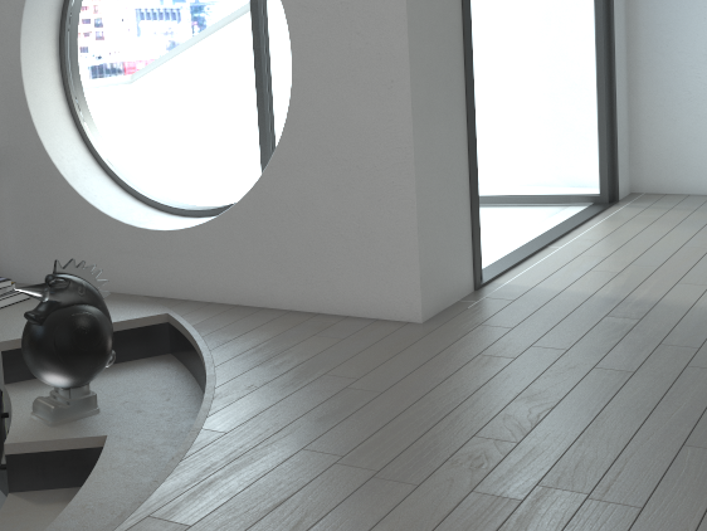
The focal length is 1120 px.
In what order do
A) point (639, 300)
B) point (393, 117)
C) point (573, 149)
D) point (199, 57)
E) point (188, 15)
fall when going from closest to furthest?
point (393, 117) < point (639, 300) < point (199, 57) < point (573, 149) < point (188, 15)

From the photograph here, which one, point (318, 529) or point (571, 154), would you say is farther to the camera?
point (571, 154)

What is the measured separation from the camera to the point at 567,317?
429 centimetres

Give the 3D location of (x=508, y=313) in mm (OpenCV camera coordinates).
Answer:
(593, 181, 4378)

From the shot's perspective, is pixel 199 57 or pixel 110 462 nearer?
pixel 110 462

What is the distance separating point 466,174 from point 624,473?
1.94 metres

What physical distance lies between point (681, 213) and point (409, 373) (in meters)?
2.97

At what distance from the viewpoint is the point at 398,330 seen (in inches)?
166

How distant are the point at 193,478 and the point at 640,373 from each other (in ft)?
4.93

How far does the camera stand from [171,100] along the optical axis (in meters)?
24.5

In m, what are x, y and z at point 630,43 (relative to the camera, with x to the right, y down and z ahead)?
(1.65, -1.32, 6.68)

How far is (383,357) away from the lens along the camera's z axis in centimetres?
391

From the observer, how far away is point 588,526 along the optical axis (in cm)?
263

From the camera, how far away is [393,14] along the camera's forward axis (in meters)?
4.07

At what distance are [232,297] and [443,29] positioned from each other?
1415 mm

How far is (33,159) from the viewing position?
200 inches

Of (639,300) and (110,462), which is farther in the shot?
(639,300)

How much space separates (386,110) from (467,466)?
5.34 ft

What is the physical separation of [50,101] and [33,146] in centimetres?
25

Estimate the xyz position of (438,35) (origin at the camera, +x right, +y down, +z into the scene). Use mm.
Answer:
(331, -892, 4306)

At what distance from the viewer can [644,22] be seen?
661 cm

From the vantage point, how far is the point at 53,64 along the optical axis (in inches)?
204

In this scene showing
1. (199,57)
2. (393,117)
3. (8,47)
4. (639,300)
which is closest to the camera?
(393,117)
